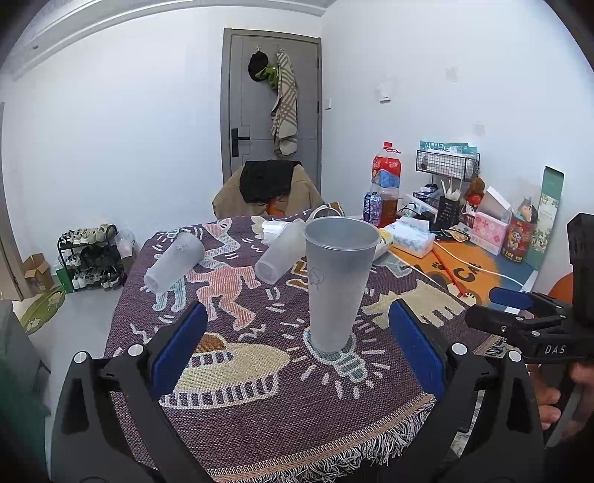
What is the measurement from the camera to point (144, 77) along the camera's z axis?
46.77 inches

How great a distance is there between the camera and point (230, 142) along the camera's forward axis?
5.634ft

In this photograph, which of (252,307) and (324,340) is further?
(252,307)

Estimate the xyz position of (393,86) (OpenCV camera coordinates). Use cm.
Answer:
(57.9, -90.9, 105.4)

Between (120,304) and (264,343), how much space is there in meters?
0.301

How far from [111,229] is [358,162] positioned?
2071mm

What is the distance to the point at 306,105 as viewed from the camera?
1.818 metres

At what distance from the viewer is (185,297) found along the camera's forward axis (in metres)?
0.417

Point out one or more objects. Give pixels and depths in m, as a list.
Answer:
- frosted grey cup [336, 282]: 0.239 m
- patterned cloth [259, 408]: 0.221 m

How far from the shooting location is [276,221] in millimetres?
624

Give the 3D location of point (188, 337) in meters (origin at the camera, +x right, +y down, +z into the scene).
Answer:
(-0.049, 0.045, 0.087)

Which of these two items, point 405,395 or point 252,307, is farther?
point 252,307

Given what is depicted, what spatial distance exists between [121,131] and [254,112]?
1160 mm

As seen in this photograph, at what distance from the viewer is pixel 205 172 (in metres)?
1.742

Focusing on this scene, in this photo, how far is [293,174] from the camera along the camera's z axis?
46.07 inches

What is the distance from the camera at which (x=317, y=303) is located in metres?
0.268

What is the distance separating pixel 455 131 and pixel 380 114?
57.5 cm

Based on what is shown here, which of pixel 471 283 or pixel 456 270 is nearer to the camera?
pixel 471 283
